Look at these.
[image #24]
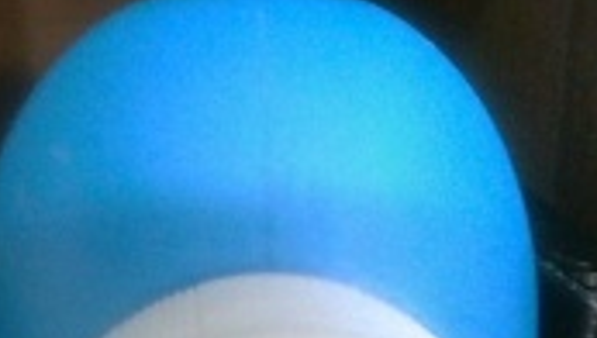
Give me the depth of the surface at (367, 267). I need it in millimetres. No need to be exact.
72 millimetres
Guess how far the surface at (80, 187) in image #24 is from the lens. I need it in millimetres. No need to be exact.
70 millimetres
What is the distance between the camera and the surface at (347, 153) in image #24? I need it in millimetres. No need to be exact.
73 millimetres
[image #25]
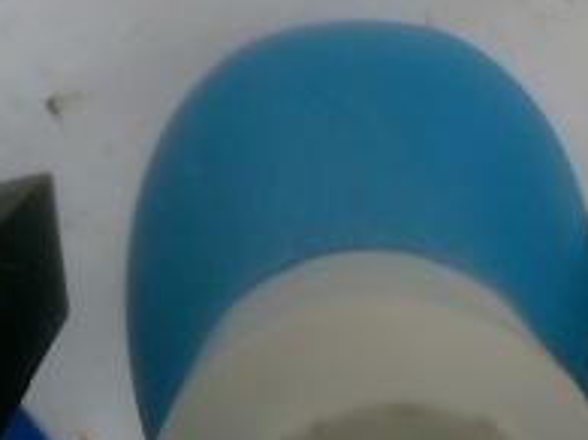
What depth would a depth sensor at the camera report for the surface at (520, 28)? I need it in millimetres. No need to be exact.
214 millimetres
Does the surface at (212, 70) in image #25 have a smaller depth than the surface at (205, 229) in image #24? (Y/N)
N
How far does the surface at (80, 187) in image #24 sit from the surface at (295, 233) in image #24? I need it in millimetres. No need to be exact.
21 millimetres
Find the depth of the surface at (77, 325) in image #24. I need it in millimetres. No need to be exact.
69 millimetres
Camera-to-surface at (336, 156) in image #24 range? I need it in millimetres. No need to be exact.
73 millimetres
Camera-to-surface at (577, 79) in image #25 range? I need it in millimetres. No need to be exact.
218 millimetres
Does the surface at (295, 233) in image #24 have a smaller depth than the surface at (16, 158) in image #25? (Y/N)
Y
